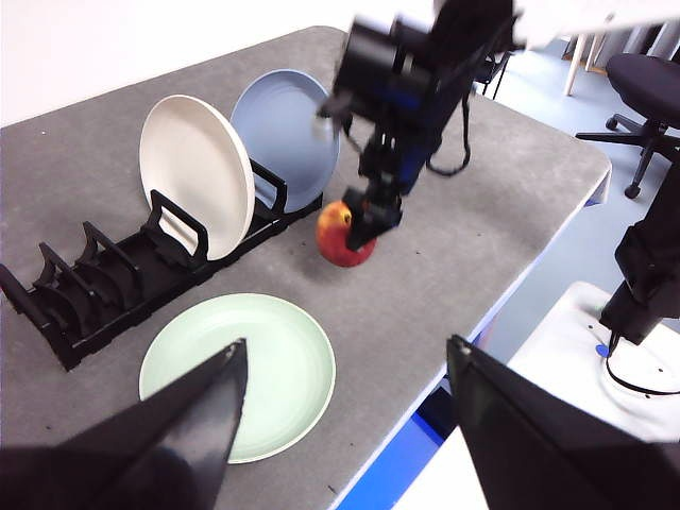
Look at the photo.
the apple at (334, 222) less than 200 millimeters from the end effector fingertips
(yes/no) No.
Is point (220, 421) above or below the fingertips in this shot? Below.
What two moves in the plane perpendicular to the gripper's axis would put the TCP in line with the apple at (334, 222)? 16 millimeters left; 91 millimeters down.
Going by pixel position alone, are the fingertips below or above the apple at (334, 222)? Below.
